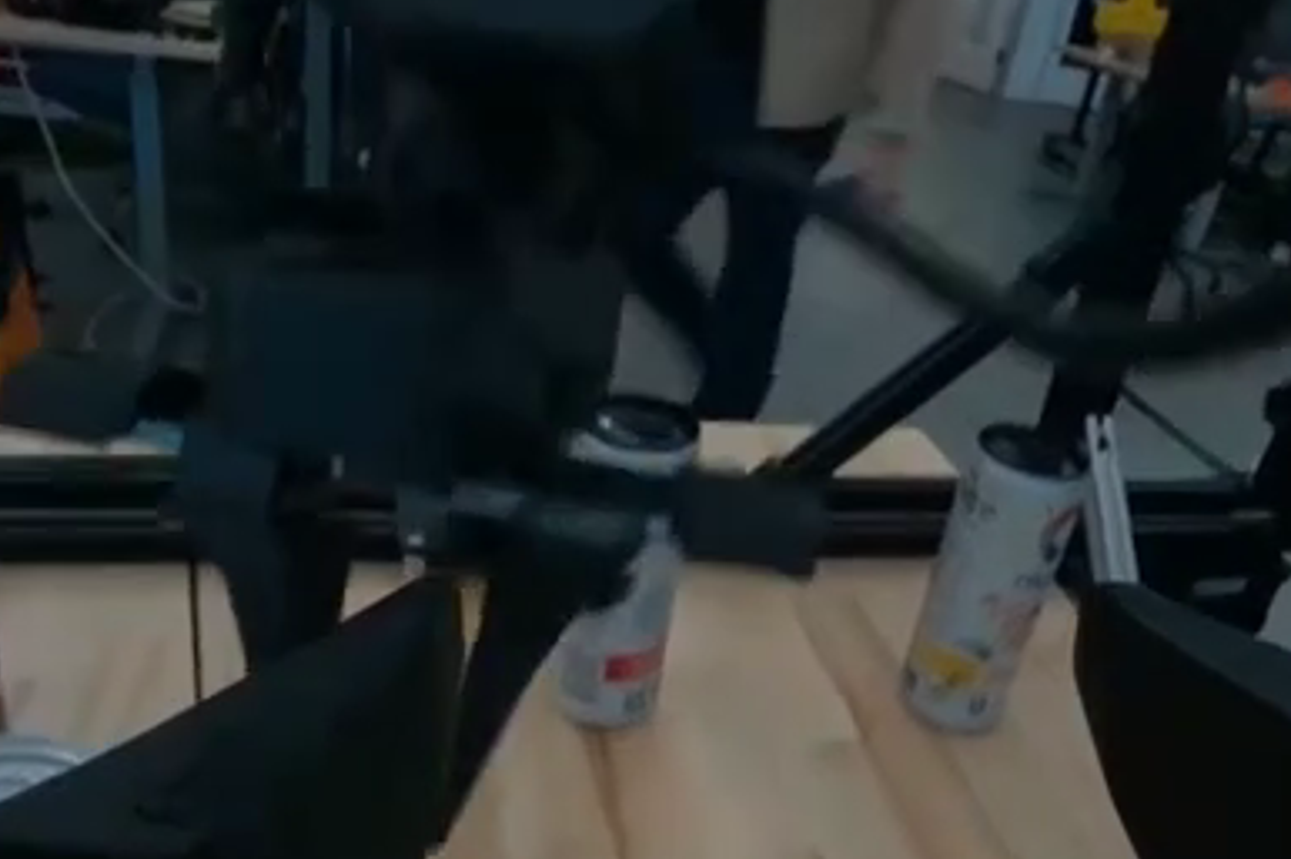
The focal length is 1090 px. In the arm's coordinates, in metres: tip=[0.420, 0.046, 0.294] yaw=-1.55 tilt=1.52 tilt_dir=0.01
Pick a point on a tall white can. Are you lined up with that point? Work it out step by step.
Tall white can: pixel (637, 439)
Going straight down, the gripper lands: below the picture
Gap right in the picture ≈ -0.022 m
Gap up in the picture ≈ 0.338 m
Picture right, in the arm's axes = (cos(yaw), sin(yaw)) = (cos(-1.55), sin(-1.55)) = (0.021, -1.000)
Picture up, in the arm's axes = (-sin(yaw), cos(yaw)) = (1.000, 0.021)
Move = gap right × picture right + gap up × picture up = -0.022 × (0.021, -1.000) + 0.338 × (1.000, 0.021) = (0.338, 0.029) m
New position = tip + move = (0.420, 0.046) + (0.338, 0.029) = (0.758, 0.075) m
Distance to move = √(0.338² + 0.029²) = 0.339 m
Lined up (within 0.02 m)? 0.339 ≥ 0.02, so no
